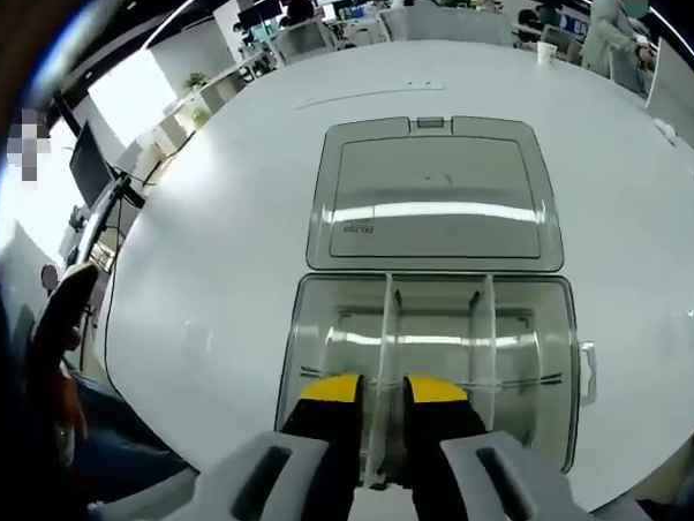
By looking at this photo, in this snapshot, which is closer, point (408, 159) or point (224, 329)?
point (408, 159)

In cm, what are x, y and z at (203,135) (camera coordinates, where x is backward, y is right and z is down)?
(-57.2, -44.7, -37.8)

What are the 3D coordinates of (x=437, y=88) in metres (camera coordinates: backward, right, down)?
(-0.330, 0.150, -0.311)

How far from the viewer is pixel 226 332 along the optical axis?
0.200 meters

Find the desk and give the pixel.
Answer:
(195, 253)

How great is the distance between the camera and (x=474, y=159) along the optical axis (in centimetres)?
14.1

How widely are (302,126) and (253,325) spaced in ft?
1.064

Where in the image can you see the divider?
[384, 356]

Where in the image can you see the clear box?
[432, 368]

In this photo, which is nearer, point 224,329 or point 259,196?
point 224,329

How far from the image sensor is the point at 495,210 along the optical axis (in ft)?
0.431

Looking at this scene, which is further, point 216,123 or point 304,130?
point 216,123

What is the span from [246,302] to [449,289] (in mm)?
173

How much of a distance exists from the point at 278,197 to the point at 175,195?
0.318m

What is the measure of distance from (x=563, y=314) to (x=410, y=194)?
0.123m

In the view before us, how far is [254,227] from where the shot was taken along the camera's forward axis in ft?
0.843

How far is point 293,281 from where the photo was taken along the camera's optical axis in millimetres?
204

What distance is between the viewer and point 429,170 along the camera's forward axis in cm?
15.1

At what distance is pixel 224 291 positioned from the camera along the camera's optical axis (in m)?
0.225

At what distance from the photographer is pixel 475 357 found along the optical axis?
13.2 centimetres
